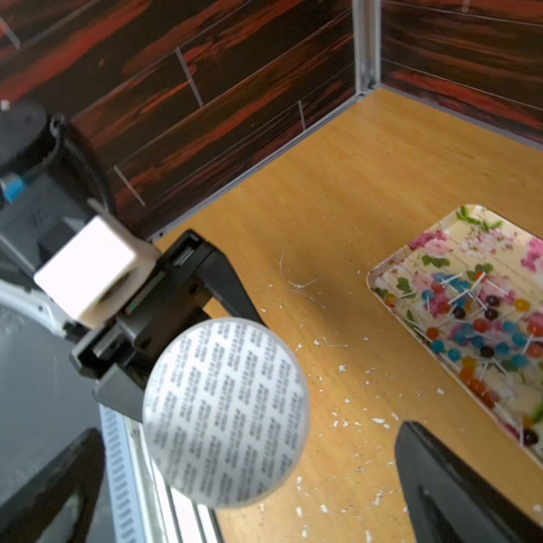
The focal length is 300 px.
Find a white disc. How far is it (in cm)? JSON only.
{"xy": [226, 404], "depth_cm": 9.8}
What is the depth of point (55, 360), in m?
0.613
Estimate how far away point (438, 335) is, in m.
0.398
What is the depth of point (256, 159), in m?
0.800
